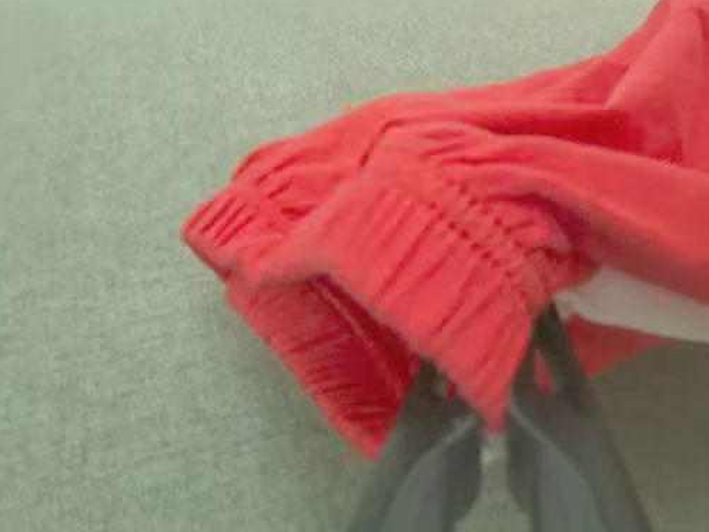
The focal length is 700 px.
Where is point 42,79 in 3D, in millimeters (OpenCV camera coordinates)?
(-123, -75, 304)

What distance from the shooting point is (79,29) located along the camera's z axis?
1.132ft

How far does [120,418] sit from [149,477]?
19 millimetres

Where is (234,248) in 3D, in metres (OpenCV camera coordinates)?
(-0.027, -0.004, 0.168)

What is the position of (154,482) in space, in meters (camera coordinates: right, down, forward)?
(-0.046, 0.051, 0.171)

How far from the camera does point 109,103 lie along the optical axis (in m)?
0.29

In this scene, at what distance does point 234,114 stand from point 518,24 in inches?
6.09

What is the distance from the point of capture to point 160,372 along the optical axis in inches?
7.55

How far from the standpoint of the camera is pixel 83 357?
0.20 m

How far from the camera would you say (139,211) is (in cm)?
23.6

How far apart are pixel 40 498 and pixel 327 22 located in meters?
0.25

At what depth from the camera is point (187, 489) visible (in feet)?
0.56

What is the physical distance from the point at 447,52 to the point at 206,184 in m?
0.13

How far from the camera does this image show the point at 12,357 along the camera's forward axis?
0.652 ft

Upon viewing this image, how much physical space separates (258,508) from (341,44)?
0.22 m

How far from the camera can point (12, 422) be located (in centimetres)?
18.5

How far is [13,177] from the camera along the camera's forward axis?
25.3 centimetres
